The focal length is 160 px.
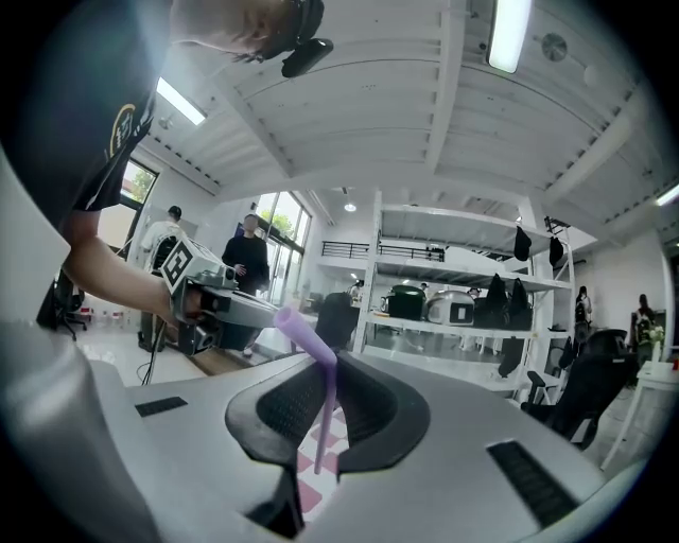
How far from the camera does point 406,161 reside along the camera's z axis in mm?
1703

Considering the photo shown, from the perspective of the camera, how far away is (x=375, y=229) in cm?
114.4

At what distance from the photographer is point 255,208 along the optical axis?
3682 mm

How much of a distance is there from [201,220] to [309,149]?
248.3 cm

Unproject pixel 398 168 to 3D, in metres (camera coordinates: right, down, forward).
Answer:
(0.728, -1.295, 1.730)

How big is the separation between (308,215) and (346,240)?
1.925 meters

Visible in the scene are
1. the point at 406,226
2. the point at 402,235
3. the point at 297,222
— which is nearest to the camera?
the point at 406,226

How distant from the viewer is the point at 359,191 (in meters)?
5.074

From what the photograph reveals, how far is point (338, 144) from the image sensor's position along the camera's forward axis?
1638 millimetres

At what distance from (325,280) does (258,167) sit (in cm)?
593.4

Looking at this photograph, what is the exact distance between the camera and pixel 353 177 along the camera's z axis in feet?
6.176

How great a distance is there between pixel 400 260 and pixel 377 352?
0.890 meters

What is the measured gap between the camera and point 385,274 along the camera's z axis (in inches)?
64.19

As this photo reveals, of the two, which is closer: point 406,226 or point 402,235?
point 406,226

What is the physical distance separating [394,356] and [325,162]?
2.474 m

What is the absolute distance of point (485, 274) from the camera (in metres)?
0.899

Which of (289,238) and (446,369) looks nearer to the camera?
(446,369)

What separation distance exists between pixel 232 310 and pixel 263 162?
8.898 ft

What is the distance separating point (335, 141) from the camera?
1.601 metres

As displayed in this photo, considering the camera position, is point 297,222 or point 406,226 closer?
point 406,226

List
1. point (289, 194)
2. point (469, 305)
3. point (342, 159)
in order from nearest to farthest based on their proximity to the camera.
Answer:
1. point (469, 305)
2. point (342, 159)
3. point (289, 194)

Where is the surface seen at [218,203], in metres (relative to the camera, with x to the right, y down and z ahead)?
(-2.549, -1.439, 2.727)

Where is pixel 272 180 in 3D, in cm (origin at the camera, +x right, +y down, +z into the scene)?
(-108.0, -145.1, 224.2)
